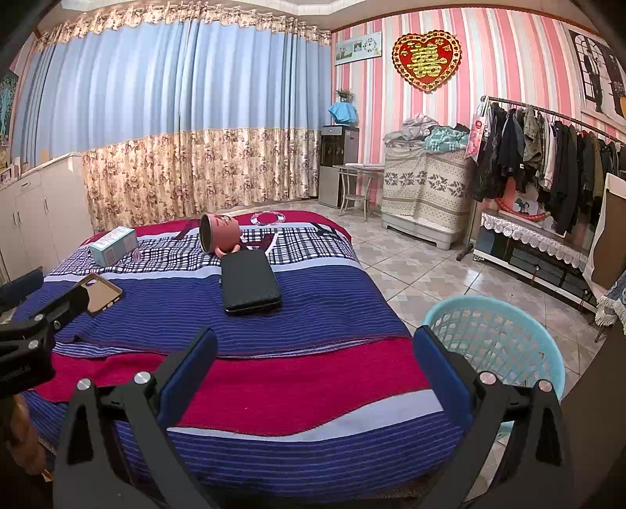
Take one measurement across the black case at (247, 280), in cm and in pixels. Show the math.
True size ≈ 7.9 cm
Edge pixels: (221, 285), (274, 276)
Size in the image = √((274 - 221)² + (285 - 276)²) = 54 px
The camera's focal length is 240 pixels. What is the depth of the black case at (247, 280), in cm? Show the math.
Depth = focal length · true size / size in the image = 240 · 7.9 / 54 = 35.1 cm
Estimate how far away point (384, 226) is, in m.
2.246
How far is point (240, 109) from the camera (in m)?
2.190
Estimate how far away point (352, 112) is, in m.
2.531
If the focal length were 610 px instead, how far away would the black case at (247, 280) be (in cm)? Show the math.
Depth = focal length · true size / size in the image = 610 · 7.9 / 54 = 89.2 cm
